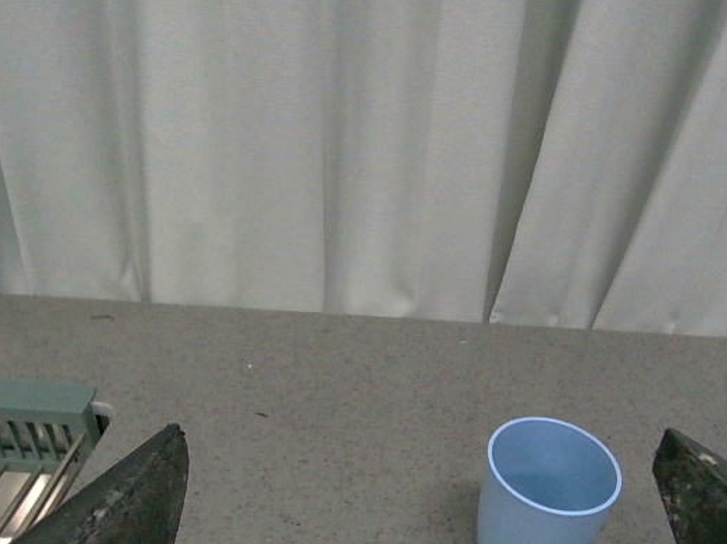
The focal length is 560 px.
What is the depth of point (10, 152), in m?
0.563
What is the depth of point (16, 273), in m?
0.669
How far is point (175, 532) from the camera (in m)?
0.093
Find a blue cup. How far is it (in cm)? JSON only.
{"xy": [551, 485], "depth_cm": 38.3}
